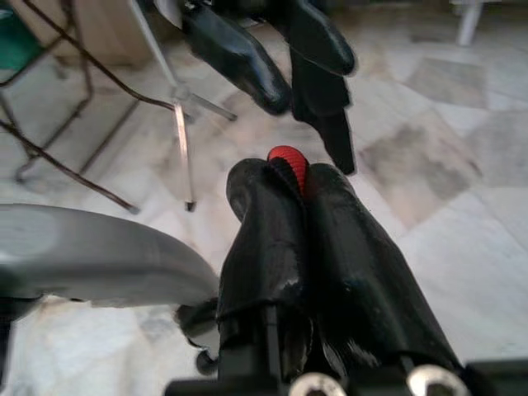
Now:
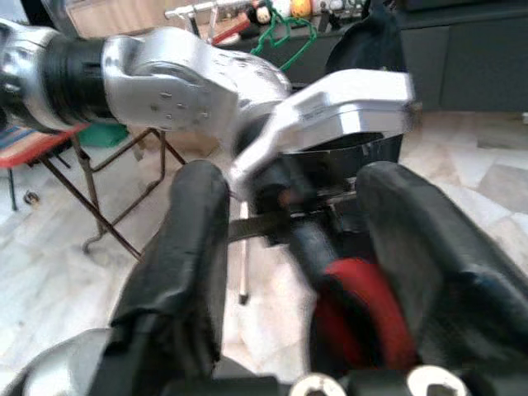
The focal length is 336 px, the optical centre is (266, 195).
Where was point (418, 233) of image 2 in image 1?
on the gripper
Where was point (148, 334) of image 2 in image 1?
on the gripper
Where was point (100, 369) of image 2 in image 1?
on the gripper
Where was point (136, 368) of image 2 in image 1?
on the gripper
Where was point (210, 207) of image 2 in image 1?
on the gripper
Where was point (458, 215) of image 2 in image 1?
on the gripper
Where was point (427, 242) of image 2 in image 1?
on the gripper
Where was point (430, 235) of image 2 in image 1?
on the gripper
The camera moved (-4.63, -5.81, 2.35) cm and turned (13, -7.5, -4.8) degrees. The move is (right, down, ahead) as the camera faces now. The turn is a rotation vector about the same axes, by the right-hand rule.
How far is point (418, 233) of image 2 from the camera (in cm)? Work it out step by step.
Match in image 1: it moves with the camera, so can't triangulate
Depth by eye: about 6.8 cm
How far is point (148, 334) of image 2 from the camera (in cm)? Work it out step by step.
Match in image 1: it moves with the camera, so can't triangulate
Depth by eye: about 7.0 cm
